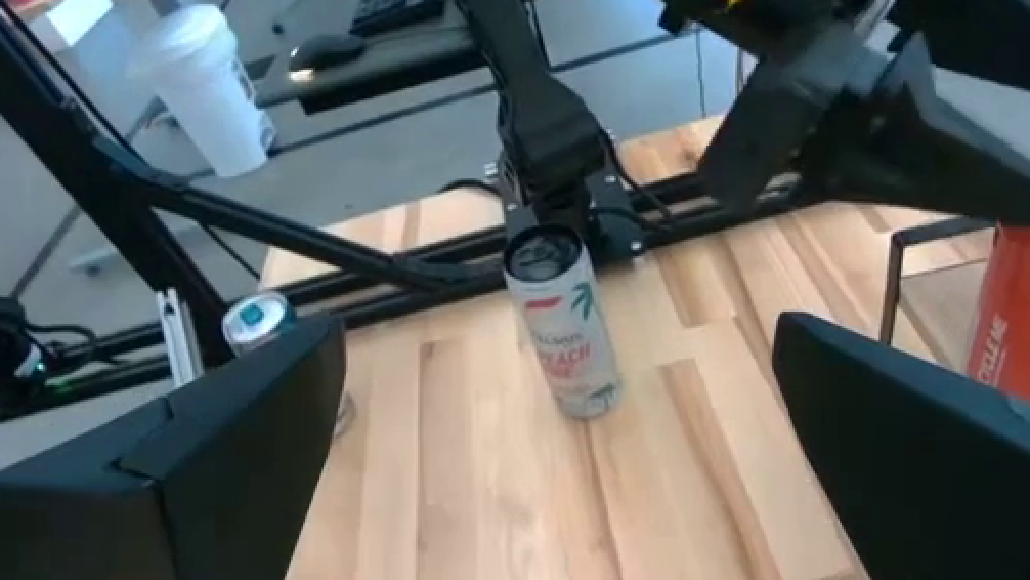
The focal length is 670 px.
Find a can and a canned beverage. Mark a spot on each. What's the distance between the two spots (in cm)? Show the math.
Can: at (547, 263), depth ≈ 42.7 cm
Canned beverage: at (261, 314), depth ≈ 50.1 cm
Gap in the image plane ≈ 21.6 cm
Depth gap = 50.1 - 42.7 = 7.4 cm
Total distance = √(gap in the image plane² + depth gap²) = √(21.6² + 7.4²) = 22.8 cm
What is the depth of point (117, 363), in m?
0.716
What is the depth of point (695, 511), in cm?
43.5
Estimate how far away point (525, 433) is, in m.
0.515
